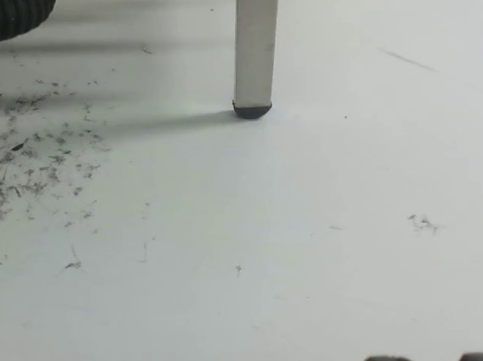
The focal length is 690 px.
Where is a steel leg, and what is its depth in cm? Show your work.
Location: (256, 8)
Edge pixels: (236, 39), (274, 41)
Size in pixels = sqrt((274 - 236)^2 + (41 - 39)^2) = 38 px
Physical size ≈ 2.0 cm
Depth = focal length * physical size / size in pixels = 690 * 2.0 / 38 = 36.3 cm
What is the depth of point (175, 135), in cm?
38.3
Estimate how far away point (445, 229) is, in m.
0.32
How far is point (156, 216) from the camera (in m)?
0.33
